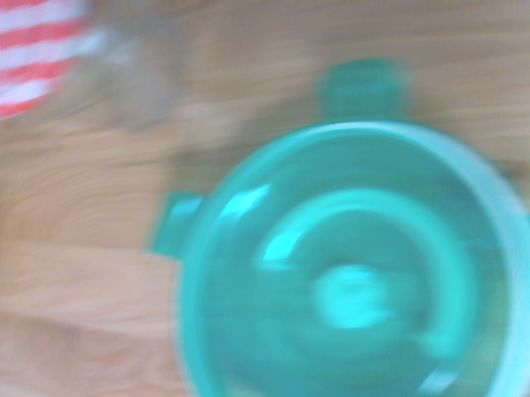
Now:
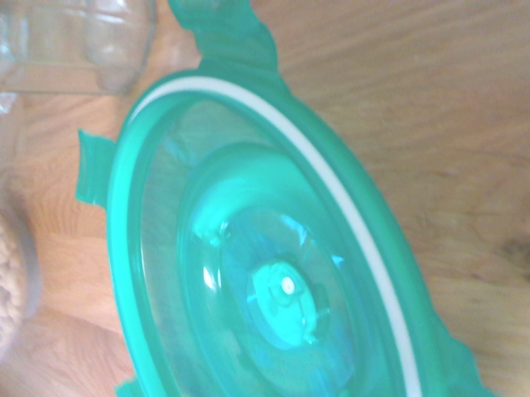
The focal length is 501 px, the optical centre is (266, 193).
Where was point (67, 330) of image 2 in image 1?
[19, 331]
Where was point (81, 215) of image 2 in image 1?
[61, 226]
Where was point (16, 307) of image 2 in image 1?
out of view
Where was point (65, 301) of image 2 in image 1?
[23, 303]
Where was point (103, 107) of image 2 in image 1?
[109, 139]
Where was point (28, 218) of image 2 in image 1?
out of view
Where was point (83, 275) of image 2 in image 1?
[51, 279]
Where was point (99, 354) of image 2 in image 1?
[58, 350]
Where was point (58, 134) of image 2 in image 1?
[47, 154]
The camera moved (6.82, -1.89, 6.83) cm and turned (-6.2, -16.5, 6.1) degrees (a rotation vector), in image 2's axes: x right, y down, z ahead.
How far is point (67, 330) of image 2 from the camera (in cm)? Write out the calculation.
Same point in image 1: (19, 331)
Lens distortion: small
Corrected for the turn = (19, 331) rotated by (6.2, 16.5, -6.1) degrees = (195, 280)
Shift in x = 195 - 67 = 128 px
Pixels from centre = 195 - 266 = -71 px
Depth = (focal length × move right - pixels from centre × move ahead) / shift = (501 × 6.82 - (-71) × 6.83) / 128 = (3416.82 - (-484.93)) / 128 = 3901.75 / 128 = 30.5 cm
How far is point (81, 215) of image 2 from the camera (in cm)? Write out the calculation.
Same point in image 1: (61, 226)
Lens distortion: small
Corrected for the turn = (61, 226) rotated by (6.2, 16.5, -6.1) degrees = (217, 184)
Shift in x = 217 - 81 = 136 px
Pixels from centre = 217 - 266 = -49 px
Depth = (focal length × move right - pixels from centre × move ahead) / shift = (501 × 6.82 - (-49) × 6.83) / 136 = (3416.82 - (-334.67)) / 136 = 3751.49 / 136 = 27.6 cm
